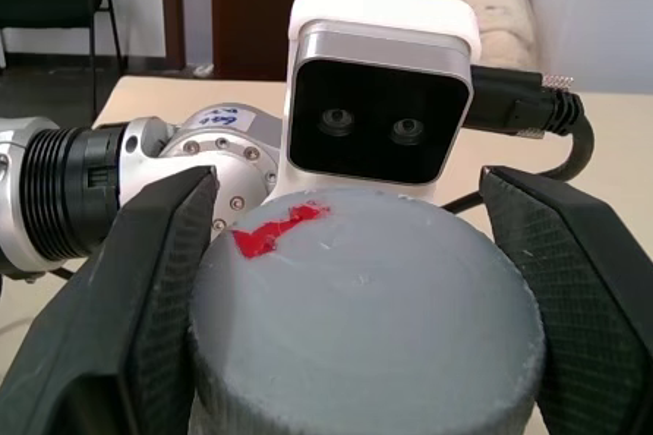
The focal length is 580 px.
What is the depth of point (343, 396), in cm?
6.5
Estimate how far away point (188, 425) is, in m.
0.07
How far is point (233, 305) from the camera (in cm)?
7.5
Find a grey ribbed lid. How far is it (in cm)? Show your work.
Pixel: (369, 349)
Edges: (192, 336), (542, 336)
Size in the image = 542 - 192 = 350 px
Actual size ~ 4.4 cm
Depth = focal length * actual size / size in the image = 580 * 4.4 / 350 = 7.3 cm
